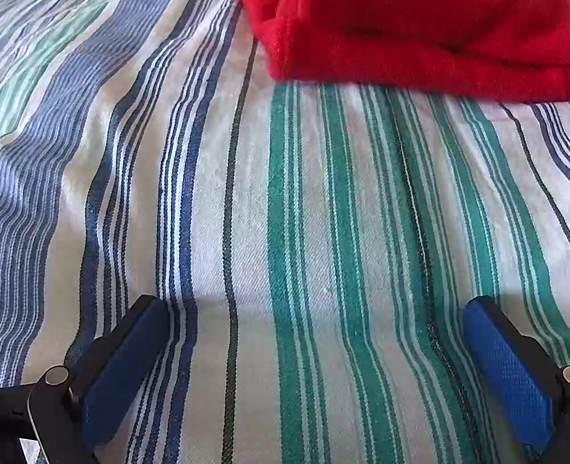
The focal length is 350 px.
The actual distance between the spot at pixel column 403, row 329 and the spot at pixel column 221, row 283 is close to 5.1 centimeters.
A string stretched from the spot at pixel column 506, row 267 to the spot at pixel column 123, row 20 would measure 27.7 centimeters.
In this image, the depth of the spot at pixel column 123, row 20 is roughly 20.7 centimeters.
